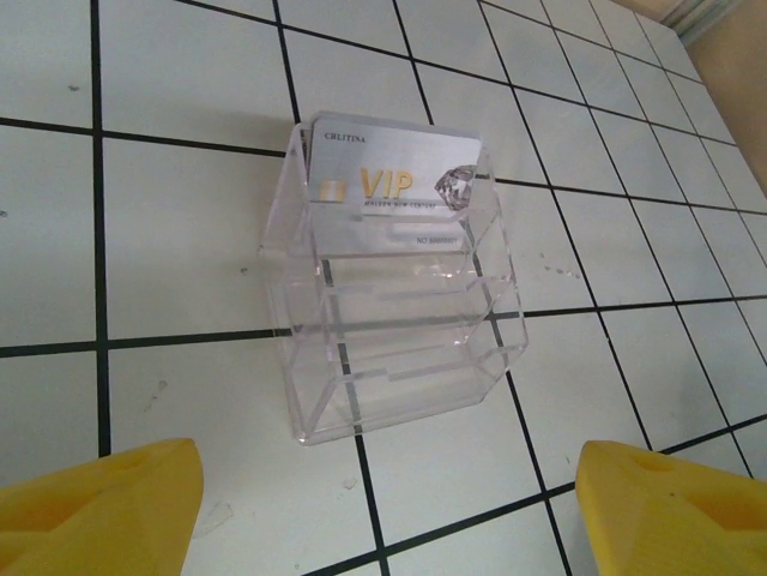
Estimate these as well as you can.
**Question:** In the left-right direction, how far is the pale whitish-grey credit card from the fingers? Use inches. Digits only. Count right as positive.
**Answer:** -0.2

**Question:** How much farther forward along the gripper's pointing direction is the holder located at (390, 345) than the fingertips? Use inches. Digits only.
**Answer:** 5.2

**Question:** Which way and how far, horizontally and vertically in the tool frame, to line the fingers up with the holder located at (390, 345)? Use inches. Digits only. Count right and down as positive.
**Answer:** [0.1, 2.3]

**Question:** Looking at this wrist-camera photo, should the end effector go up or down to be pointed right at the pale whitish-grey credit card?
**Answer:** up

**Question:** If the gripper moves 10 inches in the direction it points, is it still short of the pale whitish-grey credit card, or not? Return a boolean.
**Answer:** false

